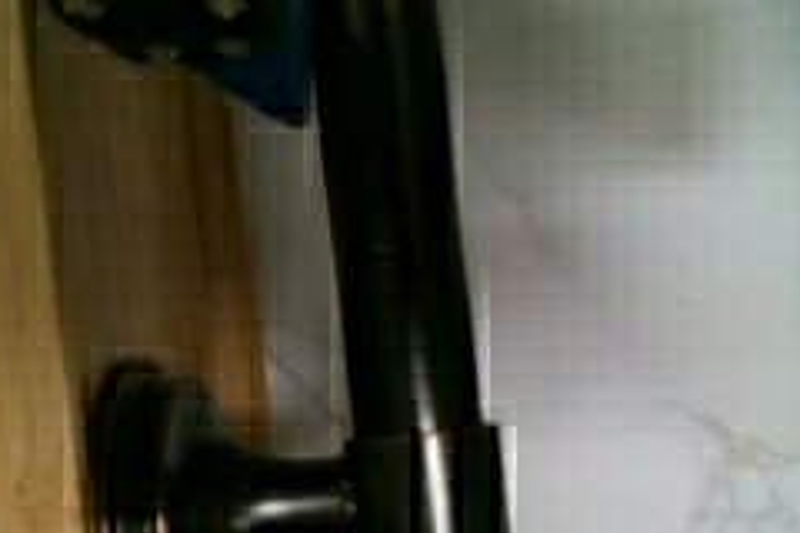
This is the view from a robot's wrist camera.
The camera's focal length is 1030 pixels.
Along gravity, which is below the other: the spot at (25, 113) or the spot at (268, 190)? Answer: spot at (268, 190)
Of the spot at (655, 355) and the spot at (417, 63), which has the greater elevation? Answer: spot at (417, 63)
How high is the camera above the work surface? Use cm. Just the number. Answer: 25.0
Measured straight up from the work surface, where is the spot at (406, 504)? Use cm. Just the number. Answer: 9.3
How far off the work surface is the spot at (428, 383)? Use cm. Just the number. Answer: 9.2
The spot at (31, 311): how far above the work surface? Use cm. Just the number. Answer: 13.2
